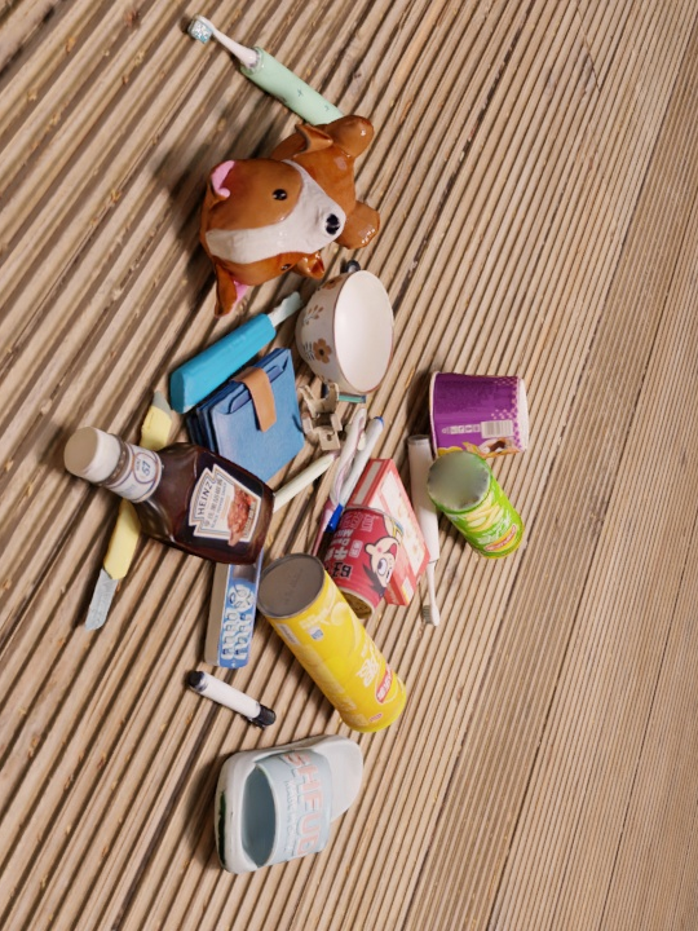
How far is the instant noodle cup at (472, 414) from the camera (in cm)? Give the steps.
Opposite edges: (429, 414), (528, 414)
True size across the view ≈ 11.1 cm
Apparent size = 528 − 429 = 99 px
Focal length ≈ 1190 px
Depth = focal length × true size / apparent size = 1190 × 11.1 / 99 = 133.4 cm
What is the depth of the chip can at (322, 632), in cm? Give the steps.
Opposite edges: (273, 562), (386, 728)
True size across the view ≈ 18.8 cm
Apparent size = √((386 − 273)² + (728 − 562)²) = 201 px
Depth = focal length × true size / apparent size = 1190 × 18.8 / 201 = 111.3 cm
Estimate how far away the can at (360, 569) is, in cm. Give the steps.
Opposite edges: (360, 508), (360, 616)
True size across the view ≈ 10.5 cm
Apparent size = 616 − 508 = 108 px
Depth = focal length × true size / apparent size = 1190 × 10.5 / 108 = 115.7 cm
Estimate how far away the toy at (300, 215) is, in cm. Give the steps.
Opposite edges: (201, 203), (373, 139)
True size across the view ≈ 15.2 cm
Apparent size = √((373 − 201)² + (203 − 139)²) = 184 px
Depth = focal length × true size / apparent size = 1190 × 15.2 / 184 = 98.3 cm
